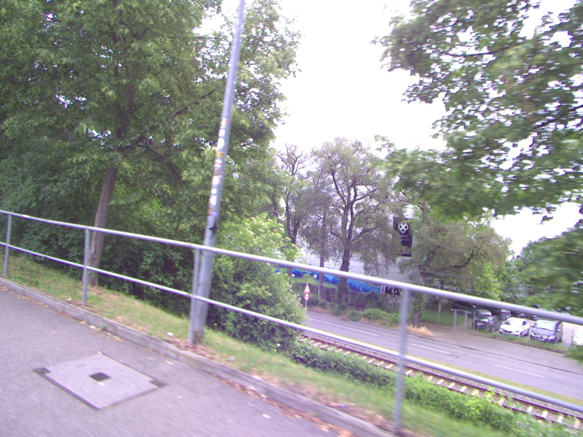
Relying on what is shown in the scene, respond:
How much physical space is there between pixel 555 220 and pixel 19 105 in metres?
8.55

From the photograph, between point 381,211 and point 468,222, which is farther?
point 381,211

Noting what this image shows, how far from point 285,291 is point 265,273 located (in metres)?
0.83

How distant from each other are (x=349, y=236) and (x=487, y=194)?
34.4 metres

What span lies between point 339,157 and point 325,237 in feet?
24.8

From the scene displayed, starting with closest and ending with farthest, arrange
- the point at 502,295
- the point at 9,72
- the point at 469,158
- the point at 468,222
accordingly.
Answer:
the point at 469,158, the point at 468,222, the point at 9,72, the point at 502,295

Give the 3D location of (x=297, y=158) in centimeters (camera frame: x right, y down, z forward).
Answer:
(69, -641, 4327)

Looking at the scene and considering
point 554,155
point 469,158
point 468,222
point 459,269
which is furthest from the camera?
point 459,269

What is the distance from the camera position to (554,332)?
97.9 ft

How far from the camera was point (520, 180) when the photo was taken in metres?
3.76

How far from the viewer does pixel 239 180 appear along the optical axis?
6.88m

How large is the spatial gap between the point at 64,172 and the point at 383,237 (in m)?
30.0

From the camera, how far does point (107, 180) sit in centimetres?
699

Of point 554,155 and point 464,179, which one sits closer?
point 554,155

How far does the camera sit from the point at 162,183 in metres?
6.73

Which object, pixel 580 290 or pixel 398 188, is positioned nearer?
pixel 580 290

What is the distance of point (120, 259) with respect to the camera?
8.33 metres

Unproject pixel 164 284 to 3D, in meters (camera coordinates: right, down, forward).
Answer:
(-3.29, 1.67, 10.29)

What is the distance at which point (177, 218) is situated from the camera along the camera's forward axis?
6.67 metres

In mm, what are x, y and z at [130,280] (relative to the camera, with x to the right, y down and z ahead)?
(-3769, 1414, 9348)

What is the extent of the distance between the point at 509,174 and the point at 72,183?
25.2ft

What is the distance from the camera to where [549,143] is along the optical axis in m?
3.67

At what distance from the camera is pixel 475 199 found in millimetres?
4343
